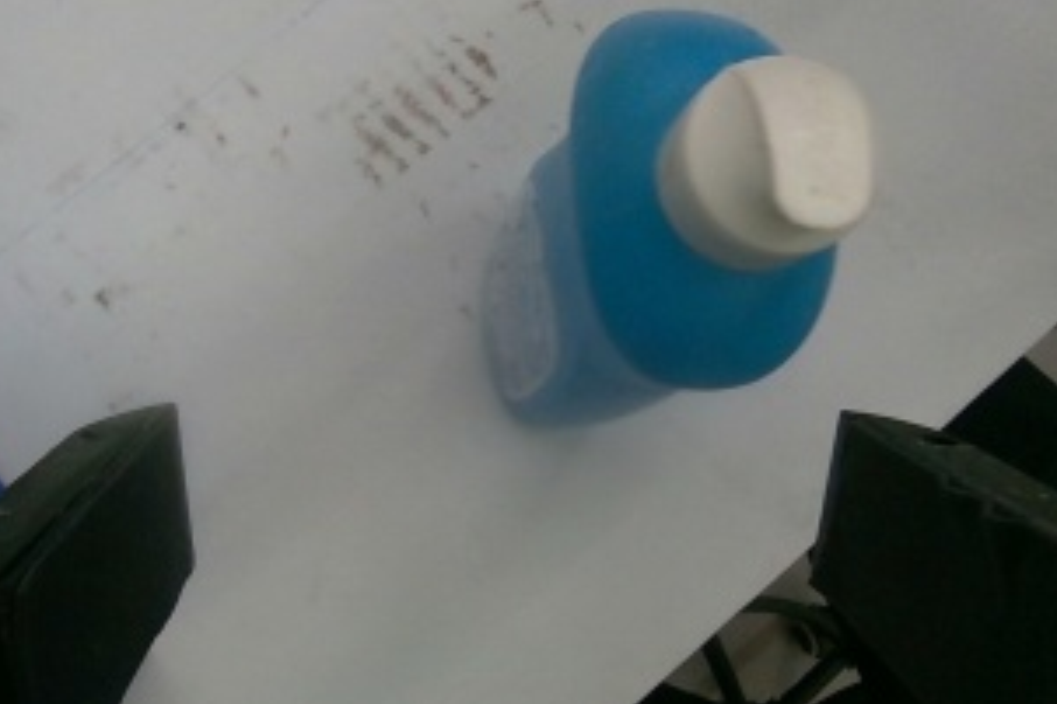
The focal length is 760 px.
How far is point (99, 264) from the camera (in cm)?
29.8
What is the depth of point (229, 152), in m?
0.304
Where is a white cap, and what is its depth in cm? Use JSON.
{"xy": [764, 148], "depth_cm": 11.1}
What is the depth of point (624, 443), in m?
0.305
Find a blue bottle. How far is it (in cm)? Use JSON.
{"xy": [698, 190], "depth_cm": 11.9}
